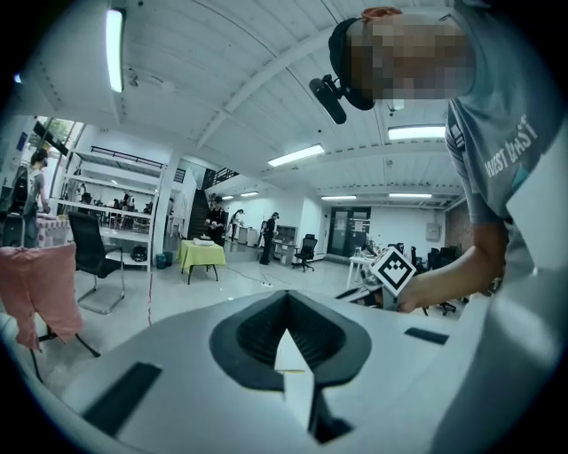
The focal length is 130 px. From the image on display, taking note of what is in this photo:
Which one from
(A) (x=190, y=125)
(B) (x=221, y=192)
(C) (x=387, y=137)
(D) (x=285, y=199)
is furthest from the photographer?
(B) (x=221, y=192)

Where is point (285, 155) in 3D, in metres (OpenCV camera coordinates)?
(0.004, -1.258, 2.193)

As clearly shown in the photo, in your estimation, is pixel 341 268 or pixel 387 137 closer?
pixel 387 137

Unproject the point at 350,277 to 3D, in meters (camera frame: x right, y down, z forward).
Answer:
(1.256, 0.973, 2.358)

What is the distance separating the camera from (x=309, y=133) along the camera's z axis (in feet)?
6.746

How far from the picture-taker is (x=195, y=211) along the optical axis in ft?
16.066

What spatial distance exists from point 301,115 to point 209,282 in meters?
3.123

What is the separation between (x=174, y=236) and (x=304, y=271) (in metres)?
4.876

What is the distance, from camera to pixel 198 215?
4943 mm

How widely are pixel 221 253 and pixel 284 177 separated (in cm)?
307.1

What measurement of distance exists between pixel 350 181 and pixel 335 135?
6.762 ft

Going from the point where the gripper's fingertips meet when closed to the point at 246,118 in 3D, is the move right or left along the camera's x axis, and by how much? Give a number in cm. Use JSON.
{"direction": "left", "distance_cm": 65.1}

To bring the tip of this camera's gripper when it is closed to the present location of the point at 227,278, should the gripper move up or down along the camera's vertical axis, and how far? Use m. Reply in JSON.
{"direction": "down", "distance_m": 0.963}

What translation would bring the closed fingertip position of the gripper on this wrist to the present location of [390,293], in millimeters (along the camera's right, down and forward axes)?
(177, 63, 76)

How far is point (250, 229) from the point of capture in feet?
15.732

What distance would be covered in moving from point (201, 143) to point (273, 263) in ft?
12.121

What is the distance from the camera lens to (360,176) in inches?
130.41

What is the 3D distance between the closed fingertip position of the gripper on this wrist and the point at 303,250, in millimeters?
4237

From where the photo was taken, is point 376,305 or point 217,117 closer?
point 376,305

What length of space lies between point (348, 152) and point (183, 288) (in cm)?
371.1

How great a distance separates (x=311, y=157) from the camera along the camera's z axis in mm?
2818

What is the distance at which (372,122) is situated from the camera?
4.891 feet

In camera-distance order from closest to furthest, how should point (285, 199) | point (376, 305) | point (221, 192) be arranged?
point (376, 305), point (285, 199), point (221, 192)

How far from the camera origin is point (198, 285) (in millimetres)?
1889

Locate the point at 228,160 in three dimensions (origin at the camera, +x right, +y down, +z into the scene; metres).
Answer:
(-1.488, -1.742, 3.169)

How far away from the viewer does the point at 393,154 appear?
1.779 metres
